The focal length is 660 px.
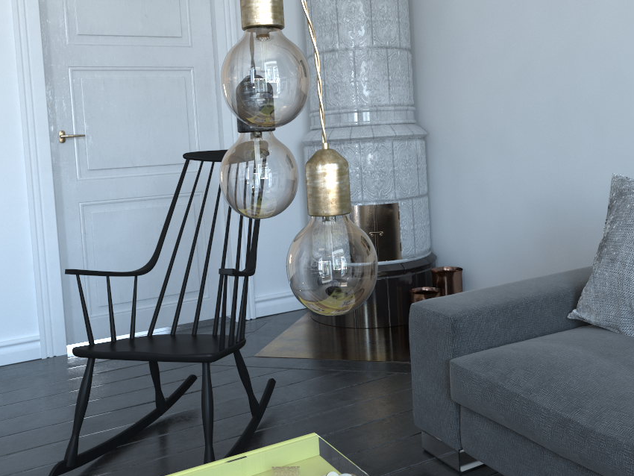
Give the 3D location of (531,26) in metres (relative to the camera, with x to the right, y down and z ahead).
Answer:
(1.00, -0.99, 2.98)

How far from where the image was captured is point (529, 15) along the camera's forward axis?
2.97m

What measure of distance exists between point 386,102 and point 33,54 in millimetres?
1831

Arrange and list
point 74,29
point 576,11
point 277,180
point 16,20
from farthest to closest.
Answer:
point 74,29 → point 16,20 → point 576,11 → point 277,180

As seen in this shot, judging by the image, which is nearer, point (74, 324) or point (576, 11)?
point (576, 11)

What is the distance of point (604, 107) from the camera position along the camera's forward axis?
269 cm

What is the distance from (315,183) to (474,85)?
3076mm

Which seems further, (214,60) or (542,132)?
(214,60)

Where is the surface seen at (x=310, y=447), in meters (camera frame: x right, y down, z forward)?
(-0.10, 3.28, 10.72)

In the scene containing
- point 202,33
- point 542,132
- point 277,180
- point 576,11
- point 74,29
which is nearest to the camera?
point 277,180

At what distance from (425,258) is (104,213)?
1.78 meters

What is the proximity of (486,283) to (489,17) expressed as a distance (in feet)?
4.53

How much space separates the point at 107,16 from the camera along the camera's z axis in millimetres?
3473

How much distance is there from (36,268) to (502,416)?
2.53m

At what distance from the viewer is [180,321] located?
151 inches

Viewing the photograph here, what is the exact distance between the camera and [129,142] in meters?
3.60

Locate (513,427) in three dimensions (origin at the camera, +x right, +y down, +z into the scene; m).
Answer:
(0.50, 0.48, 1.71)

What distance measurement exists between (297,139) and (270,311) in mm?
1054

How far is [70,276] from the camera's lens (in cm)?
354

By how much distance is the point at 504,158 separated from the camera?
326 centimetres

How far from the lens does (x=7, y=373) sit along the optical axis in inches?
128

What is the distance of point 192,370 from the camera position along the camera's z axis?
310 cm

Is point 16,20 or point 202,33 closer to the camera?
point 16,20
